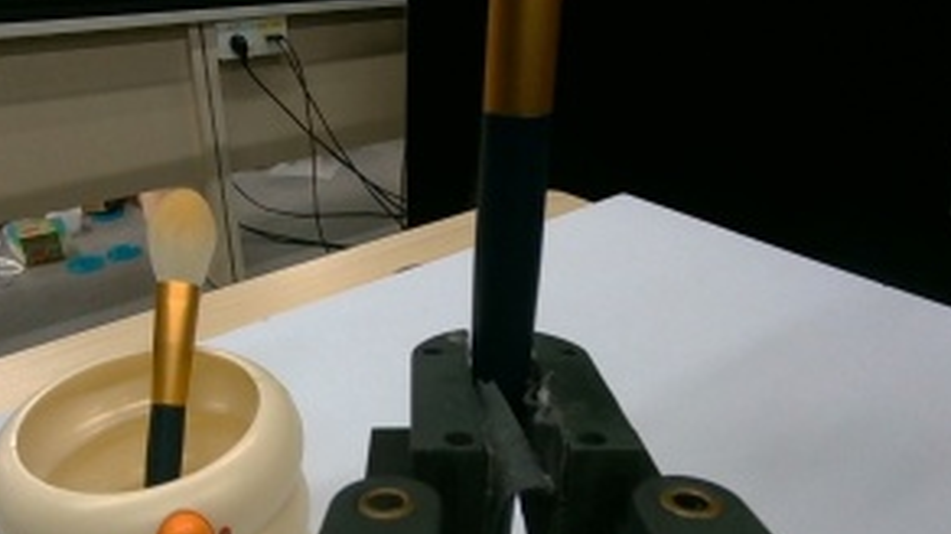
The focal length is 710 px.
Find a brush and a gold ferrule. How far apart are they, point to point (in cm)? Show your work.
Brush: pixel (180, 219), depth ≈ 25.7 cm
Gold ferrule: pixel (180, 294), depth ≈ 25.9 cm
Offset across the image ≈ 2.7 cm
Depth offset = 25.9 - 25.7 = 0.2 cm
Straight-line distance = √(offset across the image² + depth offset²) = √(2.7² + 0.2²) = 2.7 cm
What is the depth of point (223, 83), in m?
1.60
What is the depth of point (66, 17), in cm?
96.7
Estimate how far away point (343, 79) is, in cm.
176.6
